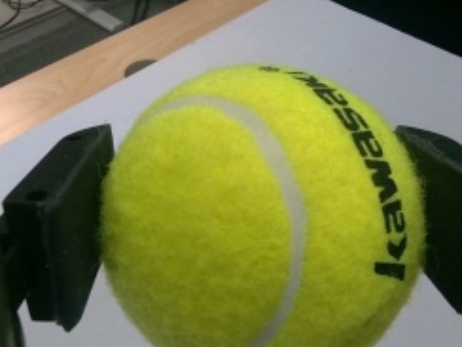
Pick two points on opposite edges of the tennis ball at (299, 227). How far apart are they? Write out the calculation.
True span ~ 6.8 cm
Edges: (103, 227), (423, 227)
Apparent span = 423 - 103 = 320 px
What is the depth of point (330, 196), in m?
0.074
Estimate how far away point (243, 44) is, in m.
0.456
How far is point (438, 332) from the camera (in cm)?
25.4
